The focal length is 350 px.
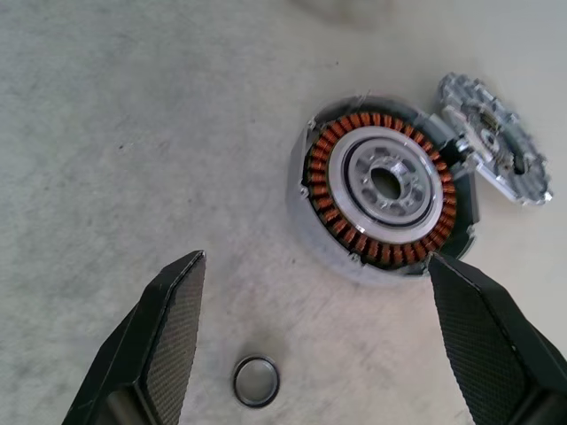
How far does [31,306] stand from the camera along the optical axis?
118 mm

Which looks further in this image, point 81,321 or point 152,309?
point 81,321

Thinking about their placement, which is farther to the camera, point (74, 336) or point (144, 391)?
point (74, 336)

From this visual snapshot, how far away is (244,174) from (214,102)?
41 millimetres

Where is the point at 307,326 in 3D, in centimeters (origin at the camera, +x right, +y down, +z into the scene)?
(1.2, 4.8, 14.5)

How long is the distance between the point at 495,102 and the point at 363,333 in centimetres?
18.6

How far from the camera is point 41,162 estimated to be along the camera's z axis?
0.137m

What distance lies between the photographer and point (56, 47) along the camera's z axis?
6.22 inches

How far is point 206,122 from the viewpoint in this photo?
0.167 metres

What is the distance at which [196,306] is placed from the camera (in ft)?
0.310

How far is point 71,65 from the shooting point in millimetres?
157

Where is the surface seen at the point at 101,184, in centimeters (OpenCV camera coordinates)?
(-7.1, -1.1, 14.1)

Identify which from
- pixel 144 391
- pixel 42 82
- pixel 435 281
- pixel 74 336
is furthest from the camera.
pixel 42 82

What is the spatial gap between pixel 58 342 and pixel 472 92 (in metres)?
0.256

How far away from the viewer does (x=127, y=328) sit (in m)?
0.069

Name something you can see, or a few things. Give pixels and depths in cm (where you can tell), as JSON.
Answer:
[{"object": "housing", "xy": [382, 188], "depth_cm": 17.0}, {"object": "small metal ring", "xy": [255, 382]}]

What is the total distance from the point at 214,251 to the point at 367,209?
0.067 m

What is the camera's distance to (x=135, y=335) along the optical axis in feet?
0.221
